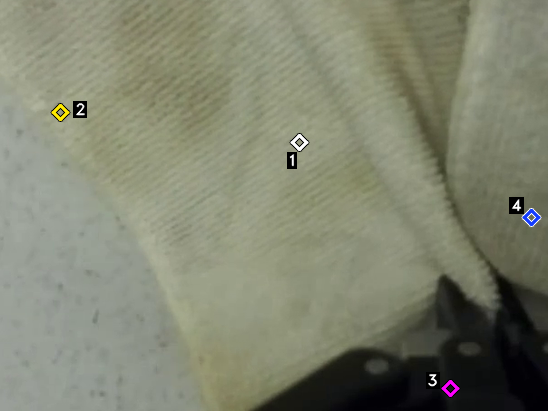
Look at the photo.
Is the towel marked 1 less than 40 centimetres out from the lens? Yes.
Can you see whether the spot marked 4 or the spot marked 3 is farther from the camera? The spot marked 4.
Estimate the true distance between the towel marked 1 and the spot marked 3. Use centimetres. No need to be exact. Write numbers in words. Eight centimetres.
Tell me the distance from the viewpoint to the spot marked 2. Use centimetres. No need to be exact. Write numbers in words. Eighteen centimetres.
